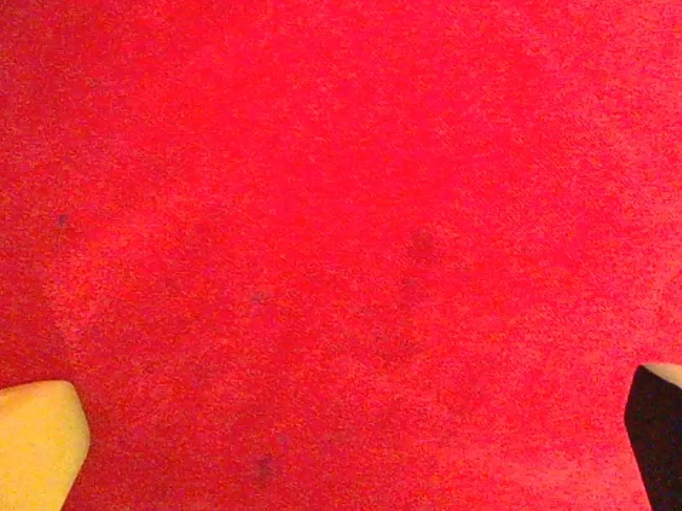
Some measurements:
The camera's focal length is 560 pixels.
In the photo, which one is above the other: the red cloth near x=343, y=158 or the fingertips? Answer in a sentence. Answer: In the photo, the red cloth near x=343, y=158 is above the fingertips.
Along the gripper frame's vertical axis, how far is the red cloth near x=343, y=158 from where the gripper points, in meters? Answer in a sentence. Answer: The up/down move of the end effector in its own frame that lines it up with the red cloth near x=343, y=158 is 0.030 meters up.
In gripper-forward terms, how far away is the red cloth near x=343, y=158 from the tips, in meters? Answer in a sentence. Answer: To be level with the red cloth near x=343, y=158, the gripper must still advance 0.031 meters.
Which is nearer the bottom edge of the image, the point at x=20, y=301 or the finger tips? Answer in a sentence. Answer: The finger tips are closer to the bottom edge than the point at x=20, y=301.
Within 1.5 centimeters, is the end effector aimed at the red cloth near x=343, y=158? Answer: No
